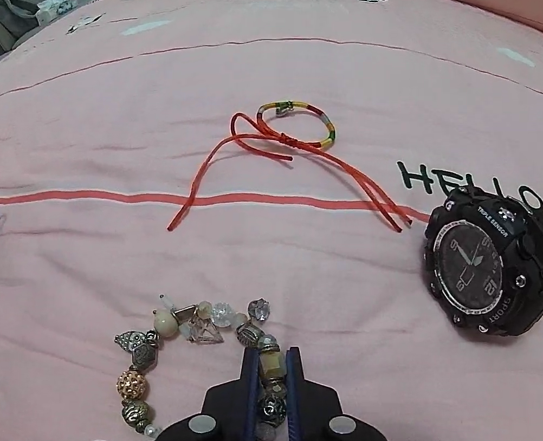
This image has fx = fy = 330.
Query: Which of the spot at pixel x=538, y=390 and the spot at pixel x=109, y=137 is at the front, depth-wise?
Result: The spot at pixel x=538, y=390
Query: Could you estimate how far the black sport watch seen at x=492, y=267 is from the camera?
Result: Roughly 0.100 m
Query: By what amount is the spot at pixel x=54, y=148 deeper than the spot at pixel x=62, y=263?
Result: Roughly 0.075 m
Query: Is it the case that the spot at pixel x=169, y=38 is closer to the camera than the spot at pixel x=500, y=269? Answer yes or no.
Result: No
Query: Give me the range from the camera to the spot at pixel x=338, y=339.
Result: Roughly 0.115 m
